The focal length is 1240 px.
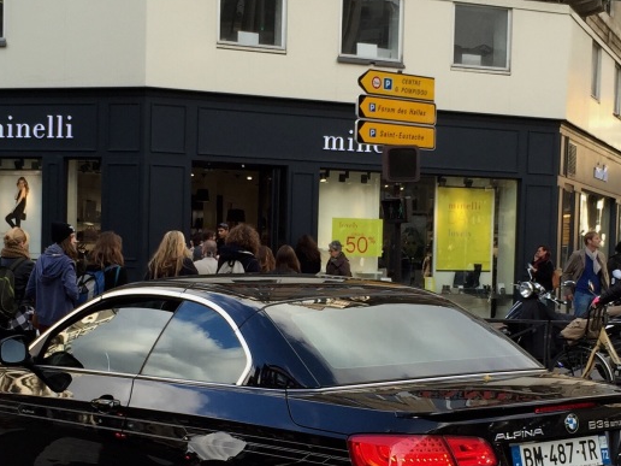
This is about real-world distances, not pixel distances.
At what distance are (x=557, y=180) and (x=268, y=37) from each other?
20.3ft

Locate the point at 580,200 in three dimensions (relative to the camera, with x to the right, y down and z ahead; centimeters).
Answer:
(569, -67, 2627)

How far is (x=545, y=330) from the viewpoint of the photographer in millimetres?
12870

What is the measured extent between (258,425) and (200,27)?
1691cm

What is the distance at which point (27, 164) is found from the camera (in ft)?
71.2

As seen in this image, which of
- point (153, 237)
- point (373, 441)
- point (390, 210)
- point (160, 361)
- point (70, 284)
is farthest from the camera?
point (153, 237)

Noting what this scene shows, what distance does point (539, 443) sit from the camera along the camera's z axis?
14.9 ft

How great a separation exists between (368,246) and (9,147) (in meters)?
6.62

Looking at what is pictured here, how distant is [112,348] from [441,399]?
187 cm

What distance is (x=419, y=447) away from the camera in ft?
14.0

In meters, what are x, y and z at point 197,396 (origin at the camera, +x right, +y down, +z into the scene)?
(-0.46, 0.67, 5.03)

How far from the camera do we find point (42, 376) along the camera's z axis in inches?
238

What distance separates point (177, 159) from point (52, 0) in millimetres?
3467

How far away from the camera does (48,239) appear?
21.1m

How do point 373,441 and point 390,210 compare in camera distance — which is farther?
point 390,210

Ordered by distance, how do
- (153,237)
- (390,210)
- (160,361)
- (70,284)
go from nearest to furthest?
(160,361) → (70,284) → (390,210) → (153,237)

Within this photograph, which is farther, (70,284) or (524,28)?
(524,28)

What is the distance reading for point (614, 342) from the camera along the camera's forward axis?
1202cm

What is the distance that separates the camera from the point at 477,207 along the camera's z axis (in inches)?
921

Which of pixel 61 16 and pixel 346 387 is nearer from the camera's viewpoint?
pixel 346 387

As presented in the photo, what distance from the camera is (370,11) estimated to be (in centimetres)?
2233

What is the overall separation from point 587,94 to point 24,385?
2115cm

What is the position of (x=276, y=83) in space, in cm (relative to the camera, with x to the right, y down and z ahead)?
(-59, -255, 2151)
